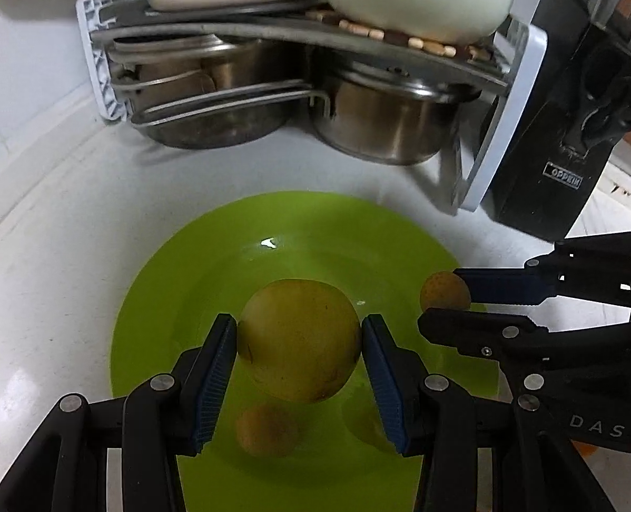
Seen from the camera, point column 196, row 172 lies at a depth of 269 mm.
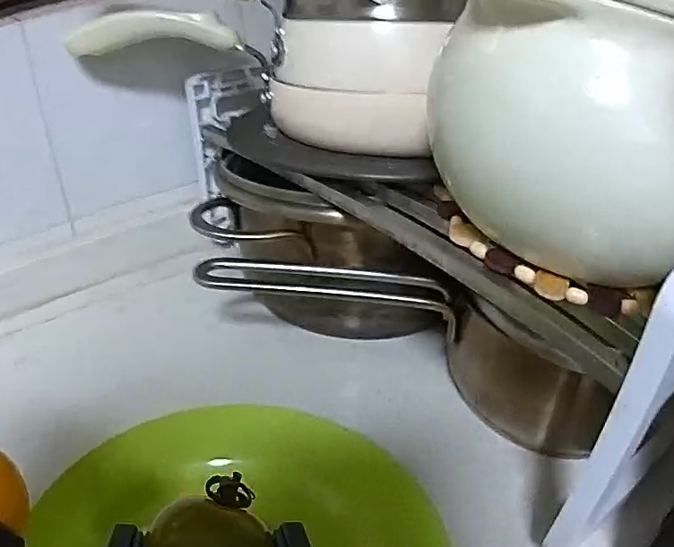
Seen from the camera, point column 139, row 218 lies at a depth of 478 mm.
